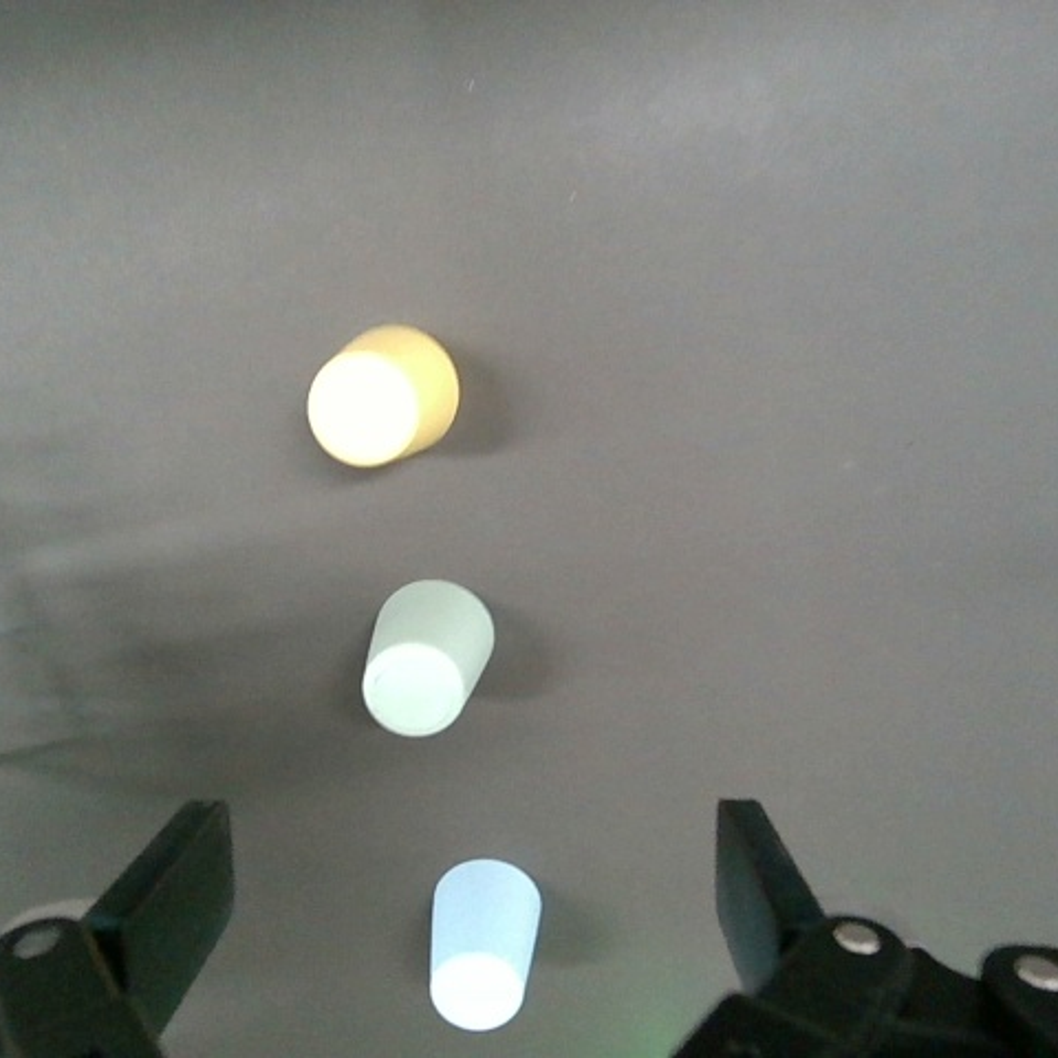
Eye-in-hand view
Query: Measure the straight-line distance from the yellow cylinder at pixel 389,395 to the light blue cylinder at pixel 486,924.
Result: 34.2 cm
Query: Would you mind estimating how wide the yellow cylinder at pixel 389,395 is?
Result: 6.6 cm
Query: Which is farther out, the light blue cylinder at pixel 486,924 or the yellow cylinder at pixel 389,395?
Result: the light blue cylinder
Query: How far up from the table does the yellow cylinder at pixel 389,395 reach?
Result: 8.6 cm
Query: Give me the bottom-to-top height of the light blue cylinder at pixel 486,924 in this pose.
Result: 9.3 cm
